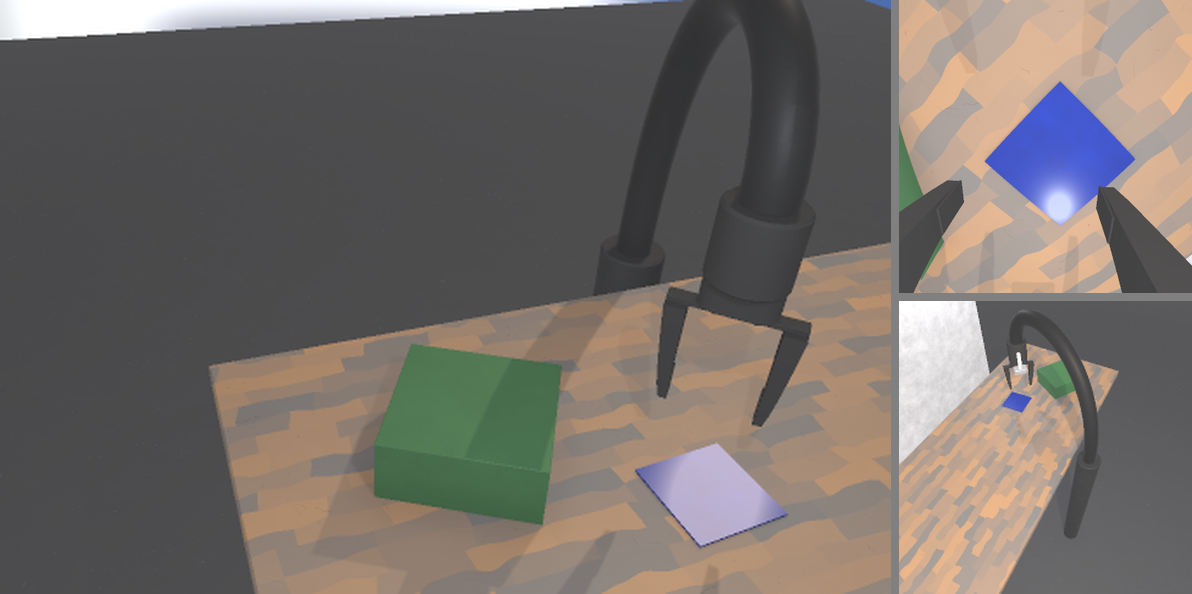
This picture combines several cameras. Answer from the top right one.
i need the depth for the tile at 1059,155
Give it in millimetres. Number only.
221
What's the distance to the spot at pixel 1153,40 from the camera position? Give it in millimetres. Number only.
191
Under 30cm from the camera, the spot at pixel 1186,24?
yes
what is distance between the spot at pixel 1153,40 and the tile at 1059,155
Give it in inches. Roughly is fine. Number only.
6
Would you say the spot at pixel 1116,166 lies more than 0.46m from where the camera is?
no
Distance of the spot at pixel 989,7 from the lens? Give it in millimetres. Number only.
188
